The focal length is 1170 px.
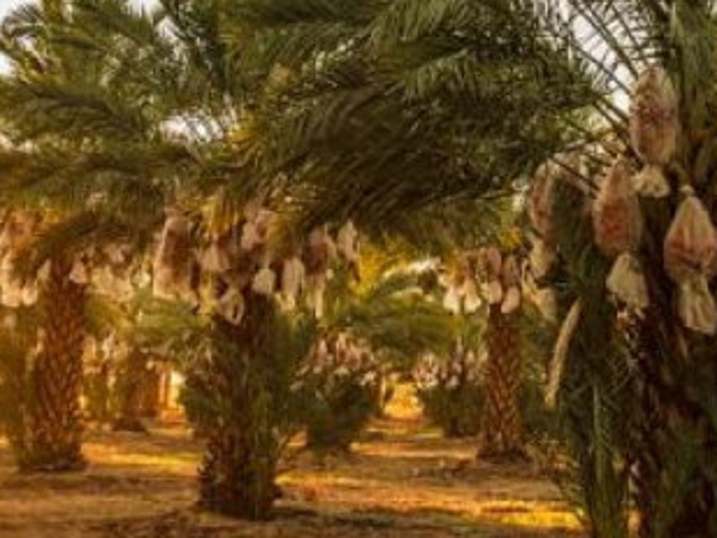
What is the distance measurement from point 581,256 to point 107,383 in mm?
35860

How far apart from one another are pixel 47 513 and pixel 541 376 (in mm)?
8474

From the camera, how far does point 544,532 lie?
12.8m

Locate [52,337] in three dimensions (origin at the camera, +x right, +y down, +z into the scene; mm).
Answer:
(-4860, 1056, 19121)

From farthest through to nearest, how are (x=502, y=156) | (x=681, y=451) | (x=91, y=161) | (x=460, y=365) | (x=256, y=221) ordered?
(x=460, y=365), (x=91, y=161), (x=256, y=221), (x=502, y=156), (x=681, y=451)

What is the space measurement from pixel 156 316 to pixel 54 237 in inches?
707

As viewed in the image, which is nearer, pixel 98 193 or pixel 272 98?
pixel 272 98

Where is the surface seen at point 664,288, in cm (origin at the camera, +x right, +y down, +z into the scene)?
(186, 12, 703)

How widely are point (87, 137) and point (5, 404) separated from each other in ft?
20.8

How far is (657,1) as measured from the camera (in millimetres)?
7422

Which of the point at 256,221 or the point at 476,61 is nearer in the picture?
the point at 476,61

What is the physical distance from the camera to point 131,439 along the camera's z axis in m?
34.0

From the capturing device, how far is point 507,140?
25.9 ft

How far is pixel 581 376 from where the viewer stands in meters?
7.24

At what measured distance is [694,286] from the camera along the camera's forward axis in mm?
6441

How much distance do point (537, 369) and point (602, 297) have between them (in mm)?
886

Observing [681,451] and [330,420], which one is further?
[330,420]

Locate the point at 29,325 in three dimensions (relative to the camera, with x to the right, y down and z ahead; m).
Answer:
(-5.95, 0.99, 21.75)

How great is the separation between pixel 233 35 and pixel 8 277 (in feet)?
31.2

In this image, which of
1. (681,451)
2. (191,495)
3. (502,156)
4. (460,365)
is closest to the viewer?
(681,451)

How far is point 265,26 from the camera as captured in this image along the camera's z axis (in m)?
7.86

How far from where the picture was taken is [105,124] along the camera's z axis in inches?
532

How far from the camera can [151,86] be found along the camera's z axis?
13.6 m
